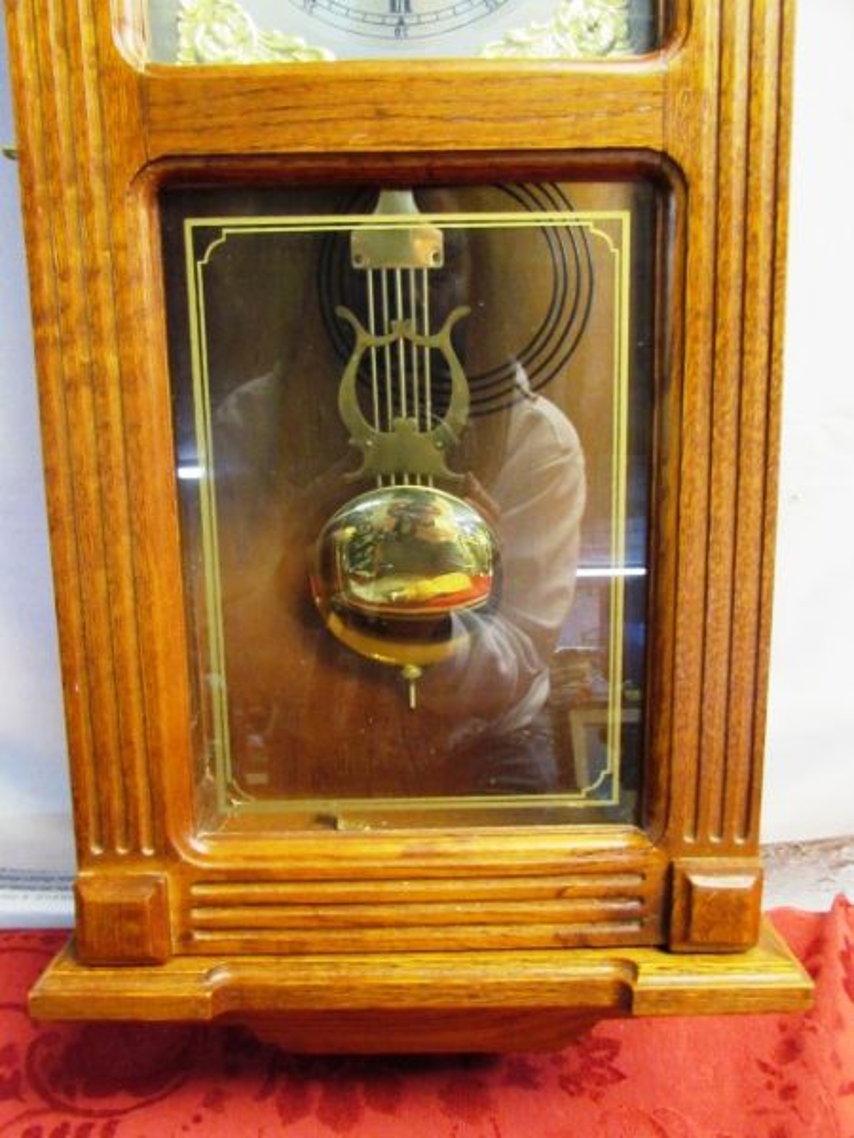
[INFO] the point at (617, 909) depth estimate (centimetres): 67
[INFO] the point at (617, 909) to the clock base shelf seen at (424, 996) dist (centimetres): 9
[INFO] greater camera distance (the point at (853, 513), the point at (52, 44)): point at (853, 513)
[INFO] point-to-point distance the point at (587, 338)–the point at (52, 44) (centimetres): 25
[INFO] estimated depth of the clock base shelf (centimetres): 66
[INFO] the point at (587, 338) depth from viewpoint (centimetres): 65
